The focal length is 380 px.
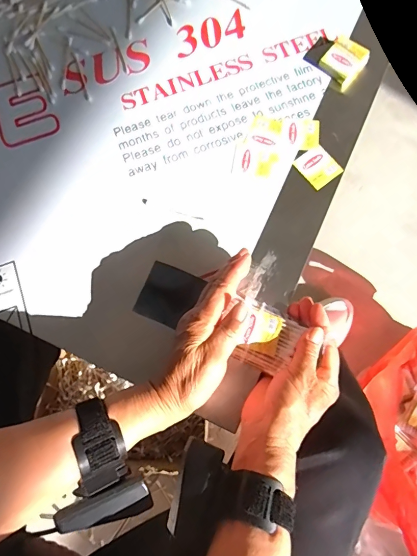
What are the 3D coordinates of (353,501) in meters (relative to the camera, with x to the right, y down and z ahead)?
(0.123, 0.190, 0.322)

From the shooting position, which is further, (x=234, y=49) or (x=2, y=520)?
(x=234, y=49)

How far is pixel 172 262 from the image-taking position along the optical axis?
405 millimetres

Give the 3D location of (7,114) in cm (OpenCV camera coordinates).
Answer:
(-24.0, -19.6, 45.3)

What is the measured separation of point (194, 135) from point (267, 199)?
11.5 centimetres

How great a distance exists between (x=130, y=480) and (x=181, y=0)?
0.549 metres

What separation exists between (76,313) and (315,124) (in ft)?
1.127

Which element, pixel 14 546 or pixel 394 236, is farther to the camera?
pixel 394 236

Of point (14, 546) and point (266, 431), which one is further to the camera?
point (14, 546)

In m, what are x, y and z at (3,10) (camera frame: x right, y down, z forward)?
(-0.263, -0.343, 0.485)

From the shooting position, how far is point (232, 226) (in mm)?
411

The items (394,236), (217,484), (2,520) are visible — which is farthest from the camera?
(394,236)

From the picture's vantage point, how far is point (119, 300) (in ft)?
1.304

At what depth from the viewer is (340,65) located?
0.445 metres

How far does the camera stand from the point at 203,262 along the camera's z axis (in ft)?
1.324

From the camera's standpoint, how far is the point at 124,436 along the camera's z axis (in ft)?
0.965

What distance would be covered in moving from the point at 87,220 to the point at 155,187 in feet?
0.273

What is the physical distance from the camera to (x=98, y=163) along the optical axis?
439 mm

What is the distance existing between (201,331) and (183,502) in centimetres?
13.1

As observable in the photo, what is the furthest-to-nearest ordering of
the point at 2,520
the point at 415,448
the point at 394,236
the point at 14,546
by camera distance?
the point at 394,236 > the point at 415,448 > the point at 14,546 > the point at 2,520

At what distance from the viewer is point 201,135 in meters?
0.441

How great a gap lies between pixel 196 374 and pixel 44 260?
8.91 inches

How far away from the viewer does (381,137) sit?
0.939 meters
